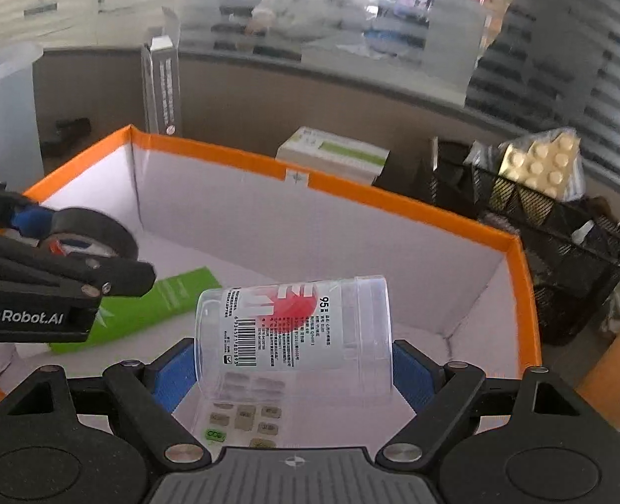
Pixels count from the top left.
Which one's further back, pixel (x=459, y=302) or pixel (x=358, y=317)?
Pixel (x=459, y=302) is more distant.

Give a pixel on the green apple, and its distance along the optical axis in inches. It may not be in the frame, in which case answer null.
null

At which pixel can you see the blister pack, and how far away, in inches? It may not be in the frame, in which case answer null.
(x=247, y=417), 7 inches

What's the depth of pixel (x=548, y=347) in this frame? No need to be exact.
About 11 inches from the camera.

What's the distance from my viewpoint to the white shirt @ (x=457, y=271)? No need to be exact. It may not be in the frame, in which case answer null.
null

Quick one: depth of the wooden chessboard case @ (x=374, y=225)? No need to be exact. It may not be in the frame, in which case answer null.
null

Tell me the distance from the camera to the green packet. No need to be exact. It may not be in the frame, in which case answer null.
That's 10 inches.

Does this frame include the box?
Yes

